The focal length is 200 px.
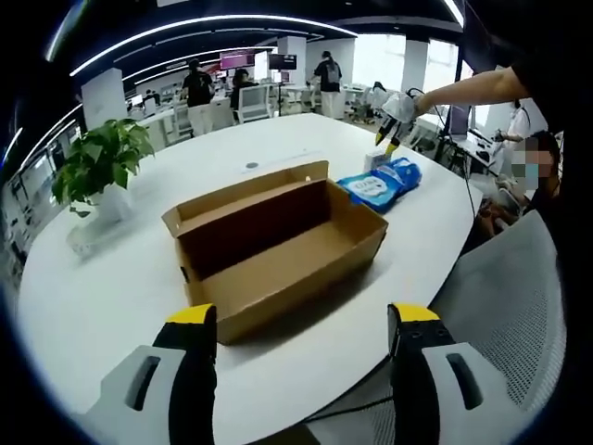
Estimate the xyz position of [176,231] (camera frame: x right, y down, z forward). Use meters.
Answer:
(-0.211, 0.018, 0.275)

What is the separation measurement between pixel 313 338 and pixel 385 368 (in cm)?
11.7

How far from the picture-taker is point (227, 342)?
0.212 meters

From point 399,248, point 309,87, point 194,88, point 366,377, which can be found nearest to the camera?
point 366,377

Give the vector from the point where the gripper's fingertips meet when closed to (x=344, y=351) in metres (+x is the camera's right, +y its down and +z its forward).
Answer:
(0.058, 0.129, 0.096)

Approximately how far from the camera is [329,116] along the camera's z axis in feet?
11.426

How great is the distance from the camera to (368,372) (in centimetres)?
19.5

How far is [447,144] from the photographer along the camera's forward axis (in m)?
0.706

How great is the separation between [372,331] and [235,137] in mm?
907

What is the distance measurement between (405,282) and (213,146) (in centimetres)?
84.8

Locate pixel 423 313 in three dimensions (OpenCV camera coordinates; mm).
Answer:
(67, 52, 86)

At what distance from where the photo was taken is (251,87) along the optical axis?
7.041 feet

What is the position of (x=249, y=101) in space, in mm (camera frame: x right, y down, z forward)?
(-755, -1652, 2292)

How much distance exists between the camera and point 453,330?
18.4 cm

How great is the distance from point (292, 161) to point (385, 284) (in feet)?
1.549

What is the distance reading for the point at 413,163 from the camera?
51.5 centimetres

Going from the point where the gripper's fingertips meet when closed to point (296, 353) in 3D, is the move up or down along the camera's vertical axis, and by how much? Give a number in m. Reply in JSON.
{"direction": "down", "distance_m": 0.129}

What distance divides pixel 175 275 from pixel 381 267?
378 millimetres

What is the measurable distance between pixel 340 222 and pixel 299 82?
683.3cm

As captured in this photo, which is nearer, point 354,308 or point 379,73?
point 354,308

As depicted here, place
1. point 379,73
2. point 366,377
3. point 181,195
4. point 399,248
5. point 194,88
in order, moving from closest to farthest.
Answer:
point 366,377 < point 399,248 < point 181,195 < point 194,88 < point 379,73

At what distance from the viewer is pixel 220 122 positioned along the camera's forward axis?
8.440ft

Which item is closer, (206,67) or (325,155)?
(325,155)

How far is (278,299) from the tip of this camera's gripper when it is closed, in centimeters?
9.7

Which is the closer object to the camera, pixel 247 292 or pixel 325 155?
pixel 247 292

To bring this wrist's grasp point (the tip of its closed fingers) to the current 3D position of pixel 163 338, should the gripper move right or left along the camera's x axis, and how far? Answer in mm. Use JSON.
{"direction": "left", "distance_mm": 64}

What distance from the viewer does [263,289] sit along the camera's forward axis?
0.950 ft
